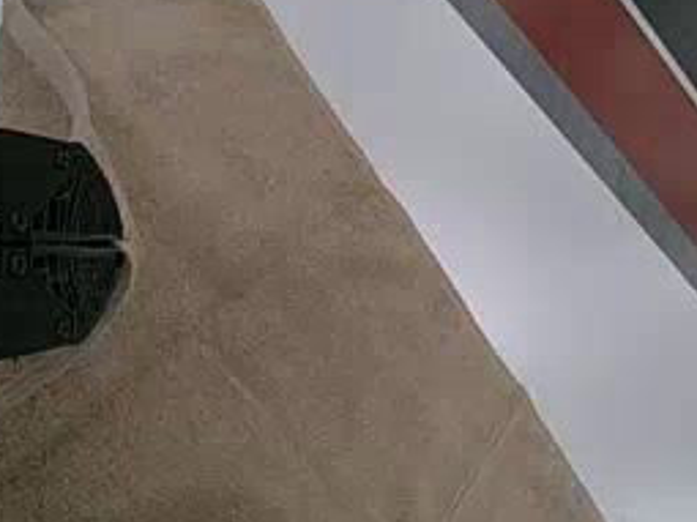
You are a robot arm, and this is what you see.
<question>From where the camera is, is the spot at pixel (97, 233) the more distant one compared to the spot at pixel (9, 179)? (Y/N)</question>
<answer>Y</answer>
<question>Compute the norm of the vector from the spot at pixel (9, 179) to the spot at pixel (523, 485). Round it.</question>
<answer>roughly 40 cm</answer>
<question>What's the range from the camera to the spot at pixel (591, 200)? Round it.</question>
<answer>roughly 58 cm</answer>
<question>The spot at pixel (523, 485) vs the spot at pixel (53, 301), which is nearer the lens?</question>
<answer>the spot at pixel (53, 301)</answer>
<question>Along the viewing direction, how far away is the spot at pixel (302, 129)? Round it.</question>
<answer>roughly 38 cm</answer>
